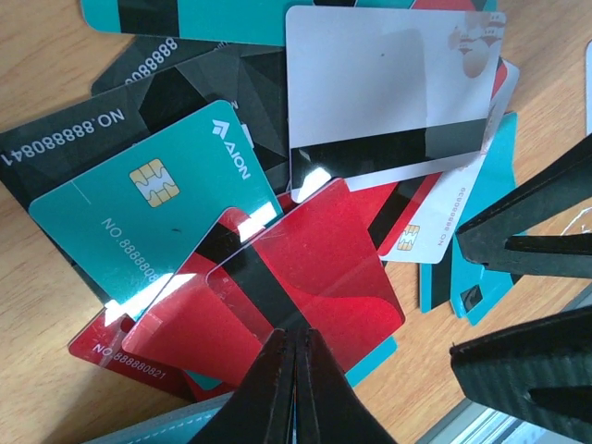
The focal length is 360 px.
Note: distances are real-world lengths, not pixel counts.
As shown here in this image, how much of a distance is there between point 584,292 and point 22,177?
1.135 ft

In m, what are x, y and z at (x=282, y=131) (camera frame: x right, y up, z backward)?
(-0.003, 0.025, -0.105)

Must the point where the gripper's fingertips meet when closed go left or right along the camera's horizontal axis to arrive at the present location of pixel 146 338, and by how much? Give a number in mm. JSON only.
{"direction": "left", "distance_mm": 45}

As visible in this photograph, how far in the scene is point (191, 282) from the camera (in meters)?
0.108

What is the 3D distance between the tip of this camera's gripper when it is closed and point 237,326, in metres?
0.033

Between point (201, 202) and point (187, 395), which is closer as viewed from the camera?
point (201, 202)

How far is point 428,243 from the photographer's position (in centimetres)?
15.5

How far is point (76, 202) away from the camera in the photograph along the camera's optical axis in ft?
0.282

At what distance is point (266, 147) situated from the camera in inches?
4.11

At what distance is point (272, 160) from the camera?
0.349ft

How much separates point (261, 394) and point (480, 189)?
138 mm

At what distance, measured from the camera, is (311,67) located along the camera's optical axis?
99mm

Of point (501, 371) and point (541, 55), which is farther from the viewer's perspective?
point (541, 55)

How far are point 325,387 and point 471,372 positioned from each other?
0.039m

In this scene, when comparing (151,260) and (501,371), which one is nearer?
(501,371)

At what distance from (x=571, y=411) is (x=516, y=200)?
59mm

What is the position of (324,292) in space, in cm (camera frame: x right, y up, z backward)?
(1.1, -2.7, -13.3)

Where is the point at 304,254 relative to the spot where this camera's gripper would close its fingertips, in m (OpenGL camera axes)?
(0.003, 0.022, -0.026)

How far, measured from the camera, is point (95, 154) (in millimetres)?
86

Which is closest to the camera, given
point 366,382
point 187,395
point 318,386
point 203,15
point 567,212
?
point 318,386

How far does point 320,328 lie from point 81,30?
4.65 inches

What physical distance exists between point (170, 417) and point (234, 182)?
2.73 inches

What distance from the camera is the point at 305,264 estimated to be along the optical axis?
0.124 meters

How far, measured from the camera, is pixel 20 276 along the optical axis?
90 mm

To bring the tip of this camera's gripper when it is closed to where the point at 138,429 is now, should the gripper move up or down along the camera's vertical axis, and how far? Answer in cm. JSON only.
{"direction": "down", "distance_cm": 2.6}

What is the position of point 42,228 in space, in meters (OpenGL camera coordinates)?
(-0.060, -0.002, -0.086)

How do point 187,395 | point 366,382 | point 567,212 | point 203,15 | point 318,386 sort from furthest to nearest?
point 567,212 > point 366,382 > point 187,395 > point 203,15 > point 318,386
